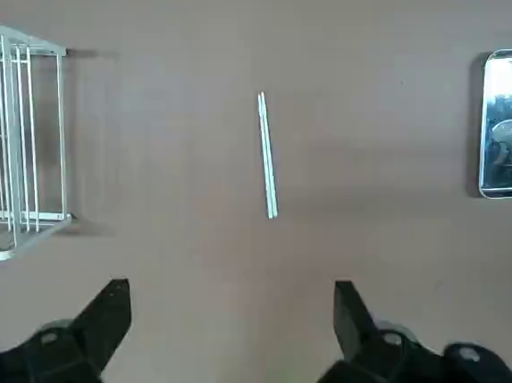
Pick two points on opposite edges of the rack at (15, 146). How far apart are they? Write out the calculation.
Physical size: about 31.2 cm
Opposite edges: (18, 32), (18, 251)
Size in the image = 251 - 32 = 219 px
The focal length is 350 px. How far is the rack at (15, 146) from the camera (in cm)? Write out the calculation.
Distance = focal length * physical size / size in the image = 350 * 31.2 / 219 = 49.9 cm
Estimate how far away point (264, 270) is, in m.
0.67
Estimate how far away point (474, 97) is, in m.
0.62
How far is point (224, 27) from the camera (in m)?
0.60
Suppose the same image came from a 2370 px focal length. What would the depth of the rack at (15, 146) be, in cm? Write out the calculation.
Distance = focal length * physical size / size in the image = 2370 * 31.2 / 219 = 337.6 cm
